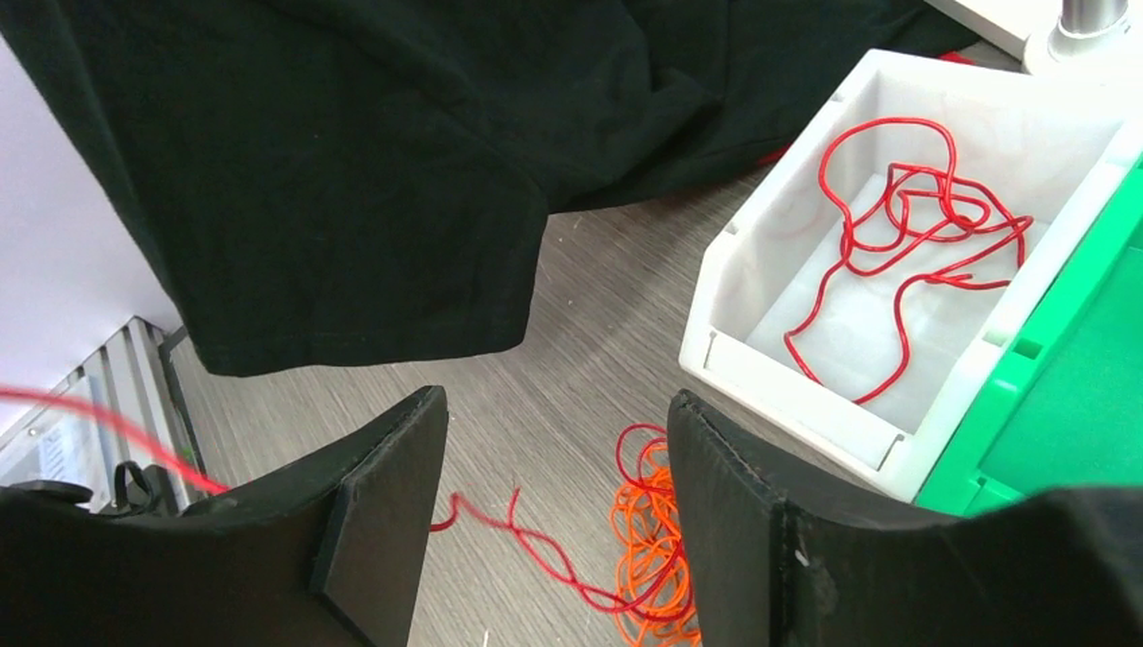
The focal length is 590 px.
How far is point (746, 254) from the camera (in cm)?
27.9
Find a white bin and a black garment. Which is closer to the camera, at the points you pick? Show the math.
White bin: at (1049, 144), depth ~ 25.5 cm
Black garment: at (338, 147), depth ~ 21.4 cm
Depths: 21.4 < 25.5
Closer to the camera: black garment
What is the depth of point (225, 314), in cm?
23.8
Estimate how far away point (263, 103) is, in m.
0.193
